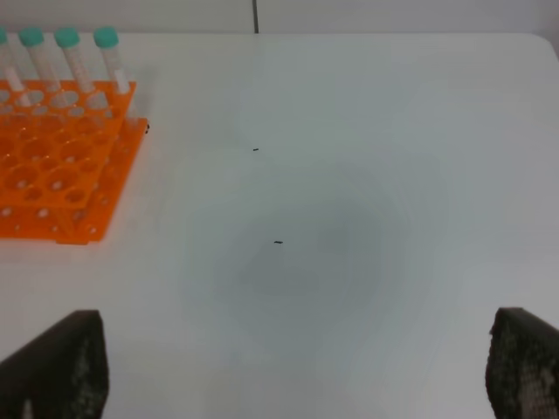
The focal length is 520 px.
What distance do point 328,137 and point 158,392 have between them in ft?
1.000

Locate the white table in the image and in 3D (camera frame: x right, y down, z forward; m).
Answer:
(349, 174), at (0.071, -0.038, 0.517)

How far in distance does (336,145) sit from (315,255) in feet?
0.472

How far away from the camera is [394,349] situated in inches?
15.49

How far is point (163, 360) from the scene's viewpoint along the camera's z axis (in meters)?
0.398

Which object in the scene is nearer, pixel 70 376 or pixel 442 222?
pixel 70 376

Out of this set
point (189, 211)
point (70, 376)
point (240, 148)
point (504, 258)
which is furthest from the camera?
point (240, 148)

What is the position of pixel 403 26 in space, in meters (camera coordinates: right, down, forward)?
(0.160, -0.237, 0.676)

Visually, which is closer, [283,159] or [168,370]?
[168,370]

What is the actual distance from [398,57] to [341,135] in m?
0.161

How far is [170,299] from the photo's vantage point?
1.420ft

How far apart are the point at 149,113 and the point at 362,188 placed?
0.852 feet

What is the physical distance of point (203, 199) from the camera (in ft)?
1.658

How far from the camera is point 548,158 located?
0.517 m

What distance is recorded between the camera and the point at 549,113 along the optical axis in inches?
22.04

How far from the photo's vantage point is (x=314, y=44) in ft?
2.214

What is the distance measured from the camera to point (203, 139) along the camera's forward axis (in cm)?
56.4

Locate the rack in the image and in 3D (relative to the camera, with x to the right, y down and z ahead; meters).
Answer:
(51, 167), at (-0.200, -0.040, 0.471)

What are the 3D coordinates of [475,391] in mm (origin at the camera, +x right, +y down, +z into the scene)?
(138, 124, 370)
